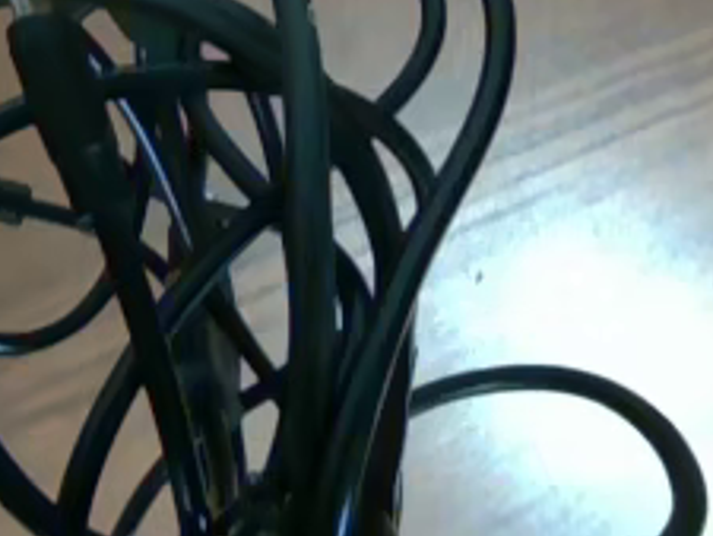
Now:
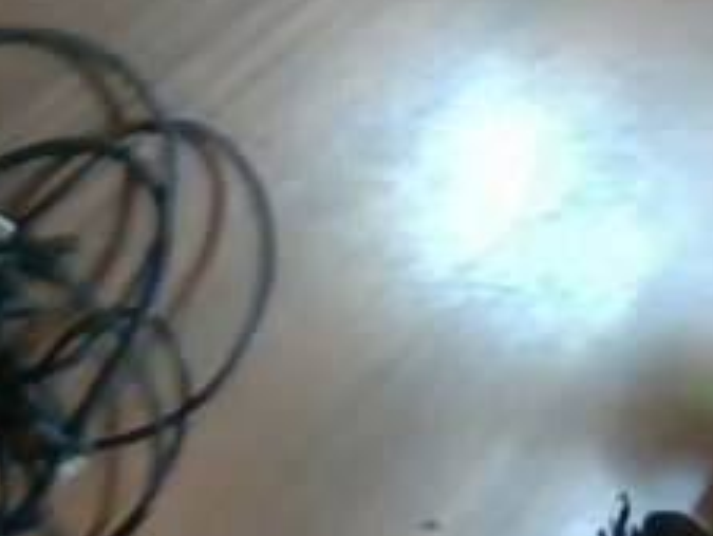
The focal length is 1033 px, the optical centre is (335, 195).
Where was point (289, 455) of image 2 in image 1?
out of view
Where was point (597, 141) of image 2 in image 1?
out of view
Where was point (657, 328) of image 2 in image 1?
out of view
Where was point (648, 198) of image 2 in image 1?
out of view
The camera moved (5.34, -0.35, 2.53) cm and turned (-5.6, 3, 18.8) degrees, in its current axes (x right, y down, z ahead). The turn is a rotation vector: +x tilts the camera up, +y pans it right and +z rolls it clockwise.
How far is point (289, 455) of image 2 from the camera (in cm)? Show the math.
Same point in image 1: out of view, so can't triangulate
Depth by eye ≈ 33.5 cm
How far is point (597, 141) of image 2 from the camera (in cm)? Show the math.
Same point in image 1: out of view, so can't triangulate
Depth by eye ≈ 40.6 cm
